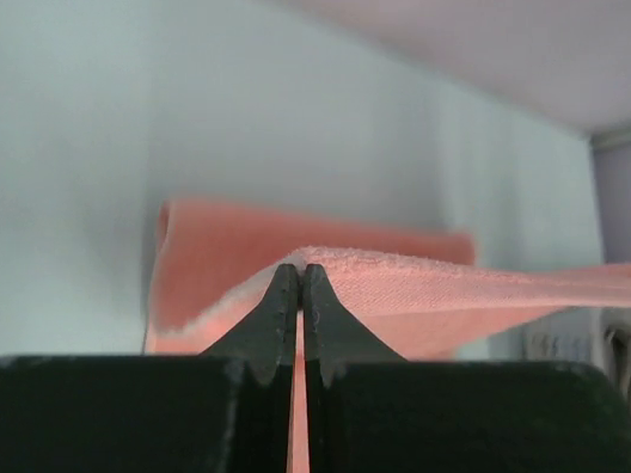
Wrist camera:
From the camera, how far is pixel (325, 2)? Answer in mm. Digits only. 414
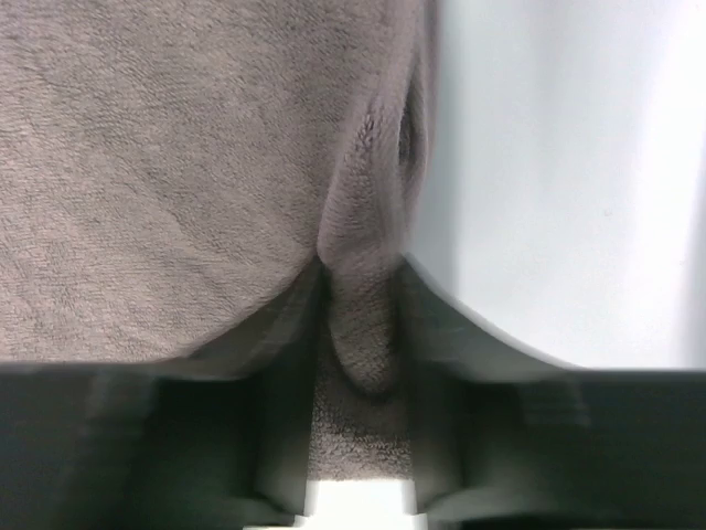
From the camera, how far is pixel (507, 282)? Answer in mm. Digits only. 162
